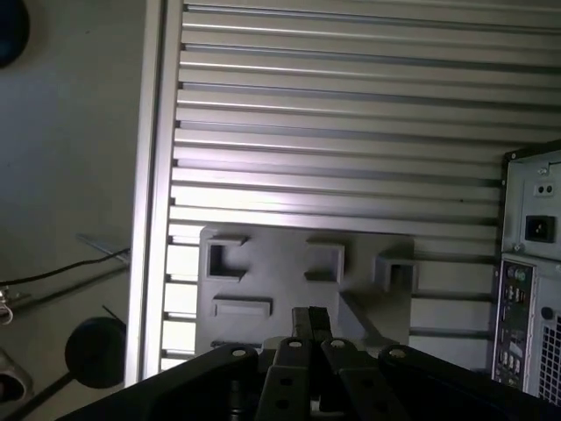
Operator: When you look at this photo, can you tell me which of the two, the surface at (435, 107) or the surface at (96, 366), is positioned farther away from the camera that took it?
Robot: The surface at (96, 366)
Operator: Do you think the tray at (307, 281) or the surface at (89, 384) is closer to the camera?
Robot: The tray at (307, 281)
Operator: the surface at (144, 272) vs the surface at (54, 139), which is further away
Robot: The surface at (54, 139)
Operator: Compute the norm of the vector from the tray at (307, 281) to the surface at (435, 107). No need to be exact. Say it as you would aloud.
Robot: Twenty-two centimetres
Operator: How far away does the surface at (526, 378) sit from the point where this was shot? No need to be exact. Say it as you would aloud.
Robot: Thirty centimetres
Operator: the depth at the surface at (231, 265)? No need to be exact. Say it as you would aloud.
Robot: Thirty-five centimetres
